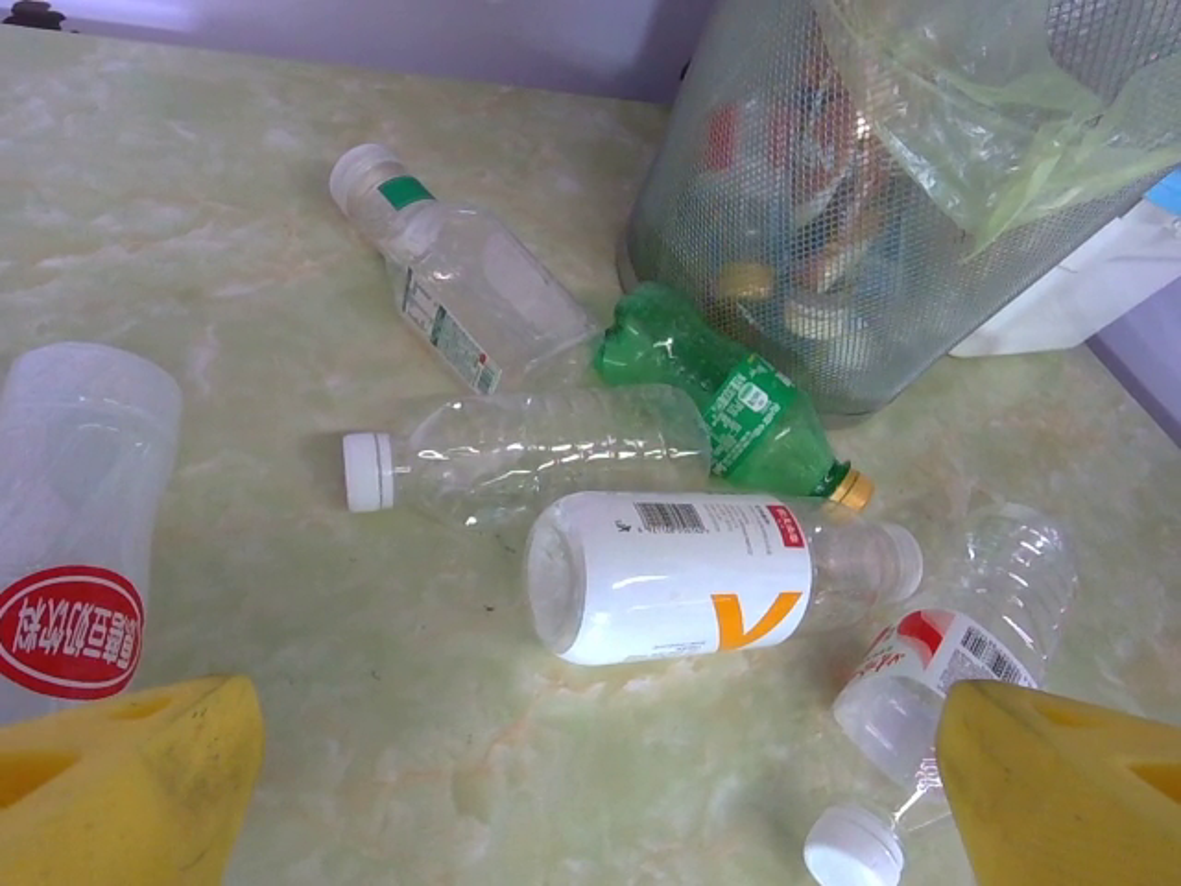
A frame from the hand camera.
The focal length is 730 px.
the white bottle located at (473, 290) width, estimated	66 mm
true distance the green bottle located at (768, 438) to the white bottle located at (473, 290)	158 mm
the white bottle located at (473, 290) depth (from camera)	340 mm
depth reading for the green bottle located at (768, 438)	352 mm
